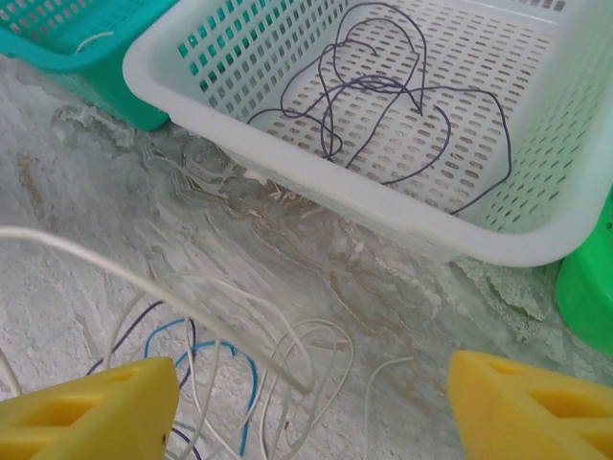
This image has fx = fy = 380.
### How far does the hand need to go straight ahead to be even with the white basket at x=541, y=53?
11.7 in ahead.

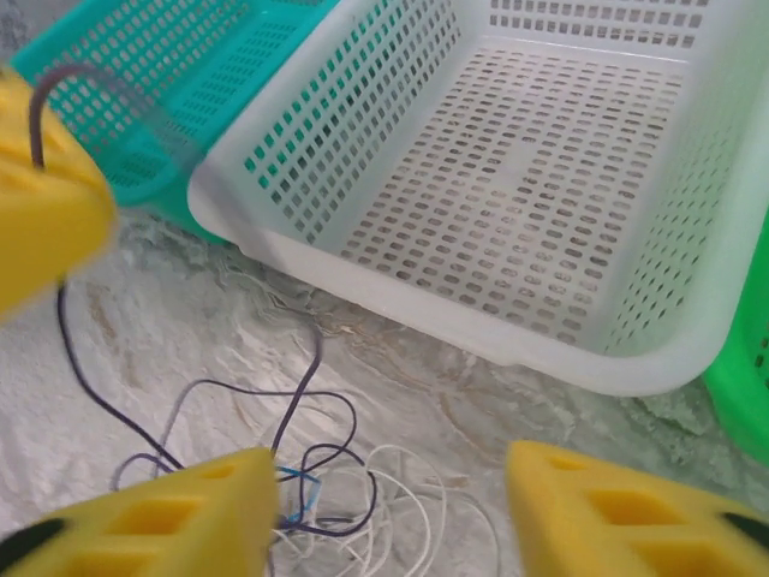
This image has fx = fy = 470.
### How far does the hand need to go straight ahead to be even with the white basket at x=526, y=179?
10.6 in ahead.

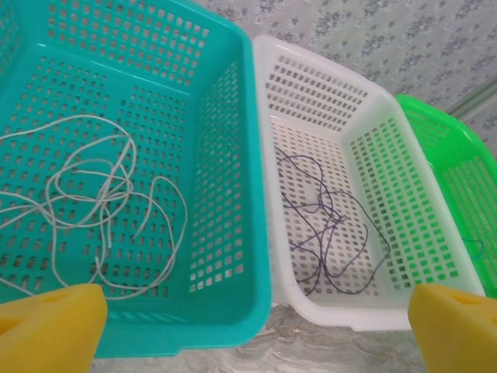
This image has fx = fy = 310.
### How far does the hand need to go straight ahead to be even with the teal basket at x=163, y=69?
13.5 in ahead.

